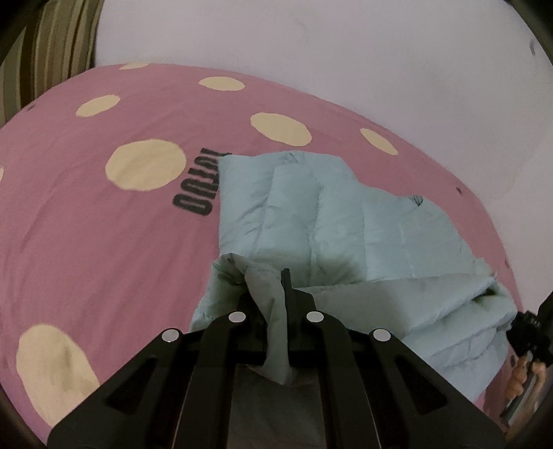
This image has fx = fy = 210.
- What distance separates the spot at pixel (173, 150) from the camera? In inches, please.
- 9.2 inches from the camera.
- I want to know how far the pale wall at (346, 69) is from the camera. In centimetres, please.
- About 46.1 centimetres.
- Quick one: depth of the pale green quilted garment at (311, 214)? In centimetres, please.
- Somewhere near 19.5 centimetres.
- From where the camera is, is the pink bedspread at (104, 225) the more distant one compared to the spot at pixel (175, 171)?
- No.
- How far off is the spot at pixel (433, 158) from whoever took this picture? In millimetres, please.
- Maybe 588 millimetres.
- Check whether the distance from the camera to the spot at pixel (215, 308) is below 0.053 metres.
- No.
